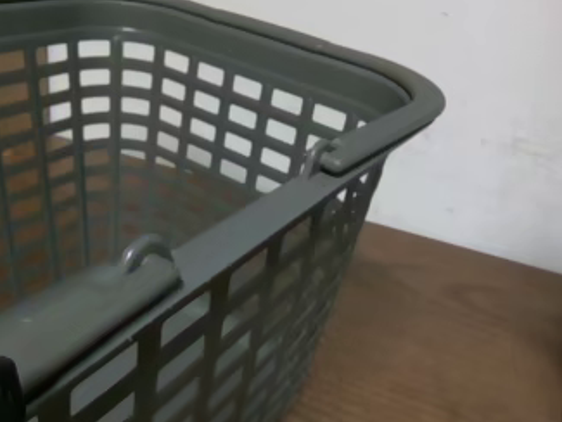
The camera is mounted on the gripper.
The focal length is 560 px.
Looking at the image, how far left or right of the fingertips is the grey basket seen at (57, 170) in centimetres? No need to be exact. Tell me briefly.
Answer:
About 20 cm left.
How far ahead, along the approach direction, is the grey basket from the gripper fingers in centimetres? No need to be exact. Tell me briefly.
Answer:
About 36 cm.
